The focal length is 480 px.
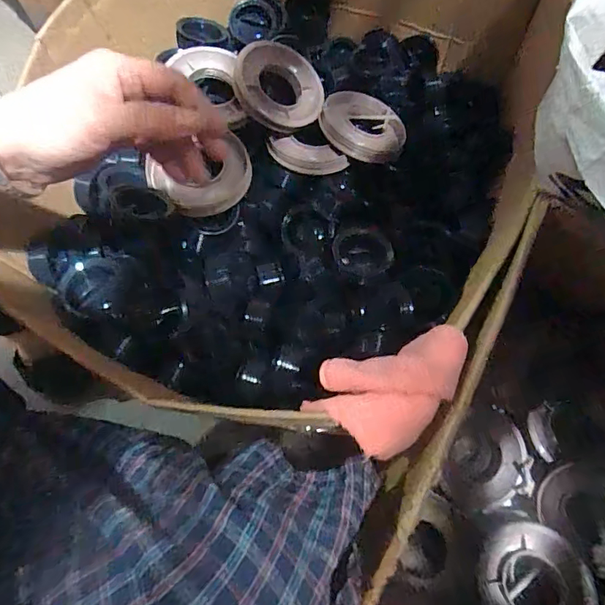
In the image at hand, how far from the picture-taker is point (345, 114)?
652 millimetres

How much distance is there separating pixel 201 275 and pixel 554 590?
54.0cm

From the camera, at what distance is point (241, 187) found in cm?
57.0

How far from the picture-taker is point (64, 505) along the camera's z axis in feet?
1.12

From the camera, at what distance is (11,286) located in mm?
444

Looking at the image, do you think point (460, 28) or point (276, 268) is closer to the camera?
point (276, 268)

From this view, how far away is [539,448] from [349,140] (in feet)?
1.57

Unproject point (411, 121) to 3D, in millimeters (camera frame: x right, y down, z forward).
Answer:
(172, -285, 730)

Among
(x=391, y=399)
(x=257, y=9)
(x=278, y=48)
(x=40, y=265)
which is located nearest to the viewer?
(x=391, y=399)

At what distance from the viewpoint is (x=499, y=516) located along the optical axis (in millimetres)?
630

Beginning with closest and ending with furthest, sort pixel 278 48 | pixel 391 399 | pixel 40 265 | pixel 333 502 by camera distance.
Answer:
1. pixel 333 502
2. pixel 391 399
3. pixel 40 265
4. pixel 278 48

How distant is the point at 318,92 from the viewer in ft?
2.11

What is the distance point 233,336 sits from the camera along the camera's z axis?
0.53 m

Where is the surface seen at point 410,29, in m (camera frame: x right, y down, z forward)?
(0.167, -0.421, 0.707)

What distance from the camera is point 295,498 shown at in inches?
12.68

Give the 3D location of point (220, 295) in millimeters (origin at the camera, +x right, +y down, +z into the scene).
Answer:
(-93, -8, 551)

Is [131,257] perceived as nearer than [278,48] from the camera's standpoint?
Yes

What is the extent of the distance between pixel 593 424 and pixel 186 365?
1.667 ft

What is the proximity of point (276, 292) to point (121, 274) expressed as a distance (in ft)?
0.57

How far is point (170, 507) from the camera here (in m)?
0.30

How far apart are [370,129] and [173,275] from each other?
336 mm

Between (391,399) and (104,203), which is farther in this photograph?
(104,203)

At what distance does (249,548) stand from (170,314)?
32.1 centimetres
